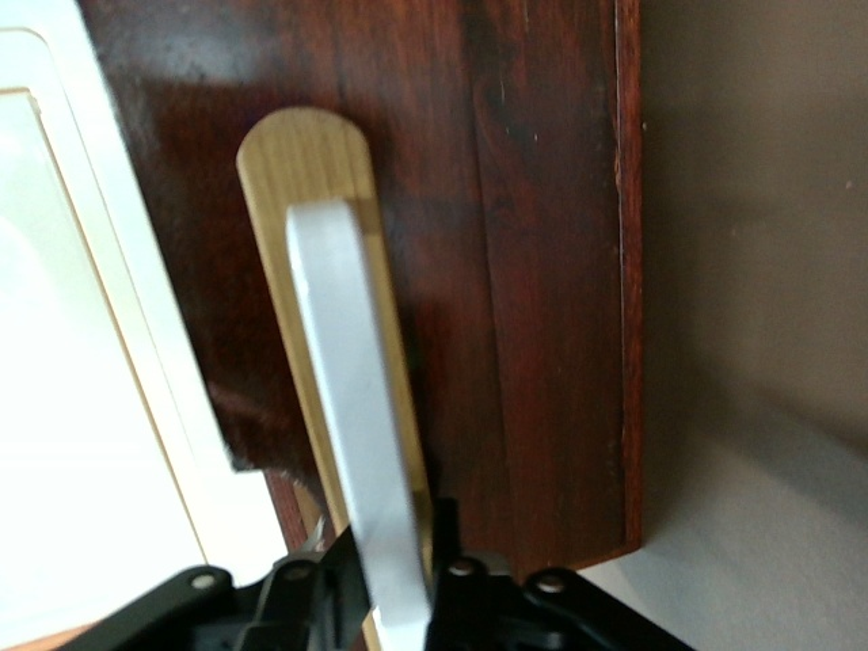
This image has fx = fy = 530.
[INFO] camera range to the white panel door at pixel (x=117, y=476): 9.8 inches.
